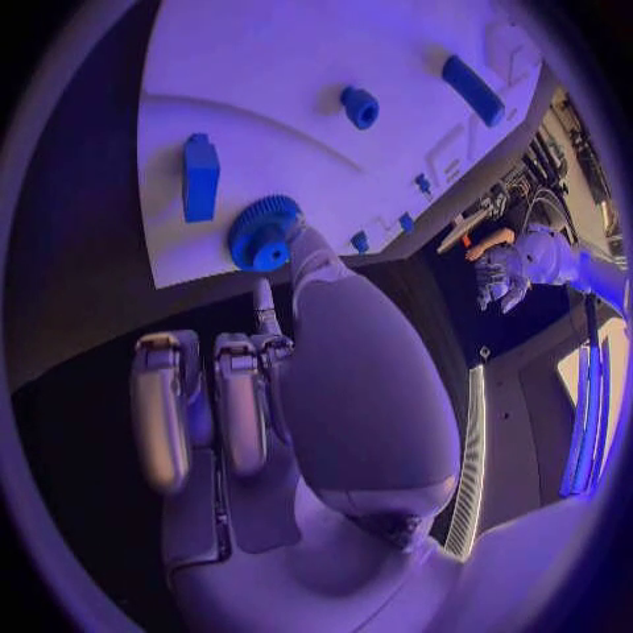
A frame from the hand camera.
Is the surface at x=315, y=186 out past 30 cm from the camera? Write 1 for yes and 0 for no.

0

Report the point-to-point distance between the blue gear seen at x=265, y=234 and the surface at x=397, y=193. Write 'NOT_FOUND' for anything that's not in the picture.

~16.8 cm.

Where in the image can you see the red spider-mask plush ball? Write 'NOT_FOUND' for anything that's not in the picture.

NOT_FOUND

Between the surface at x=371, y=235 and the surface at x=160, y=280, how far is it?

~26.9 cm.

